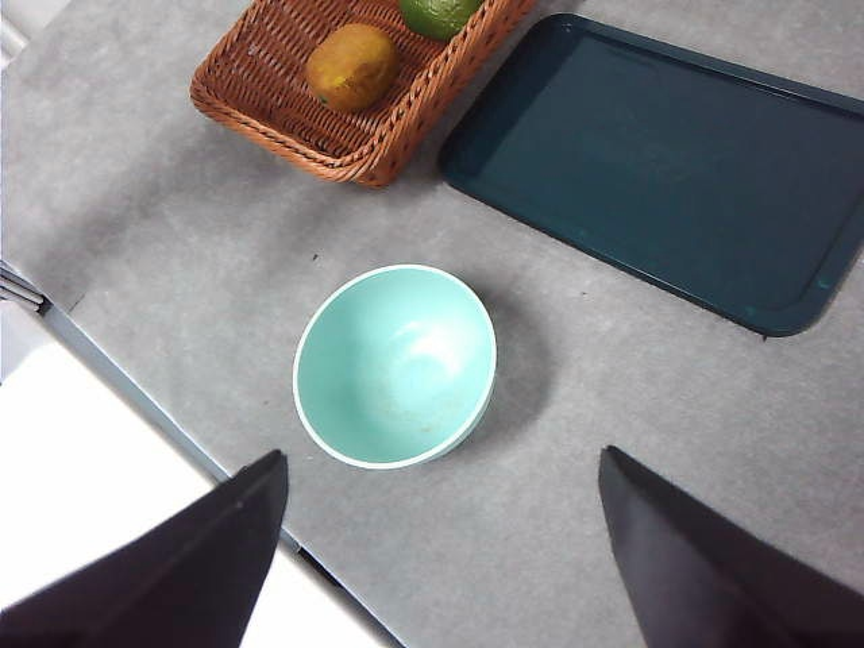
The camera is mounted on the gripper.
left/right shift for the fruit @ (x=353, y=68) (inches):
left: 2.6
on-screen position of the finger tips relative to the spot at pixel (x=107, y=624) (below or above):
above
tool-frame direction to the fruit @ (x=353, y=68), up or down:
up
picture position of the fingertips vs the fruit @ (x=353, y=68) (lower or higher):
lower
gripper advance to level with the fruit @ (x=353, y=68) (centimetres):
38.1
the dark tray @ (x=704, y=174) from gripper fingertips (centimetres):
33.3
